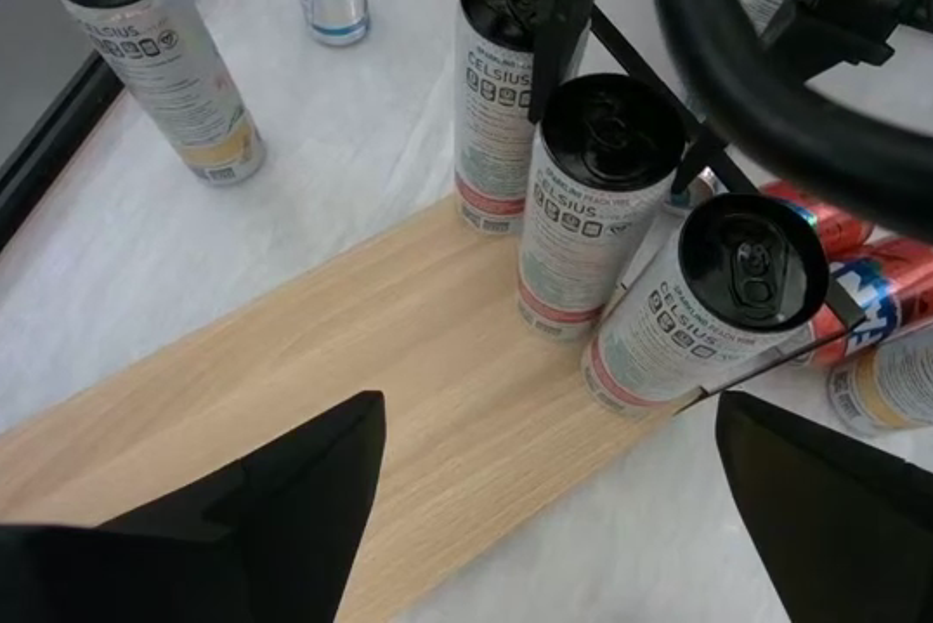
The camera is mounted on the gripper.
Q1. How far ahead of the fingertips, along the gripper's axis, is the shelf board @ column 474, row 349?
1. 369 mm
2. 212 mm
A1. 2

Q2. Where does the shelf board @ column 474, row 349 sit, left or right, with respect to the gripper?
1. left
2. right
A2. 1

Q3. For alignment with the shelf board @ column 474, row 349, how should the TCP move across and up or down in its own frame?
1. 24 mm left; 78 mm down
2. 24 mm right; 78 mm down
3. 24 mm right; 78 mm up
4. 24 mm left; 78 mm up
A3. 1

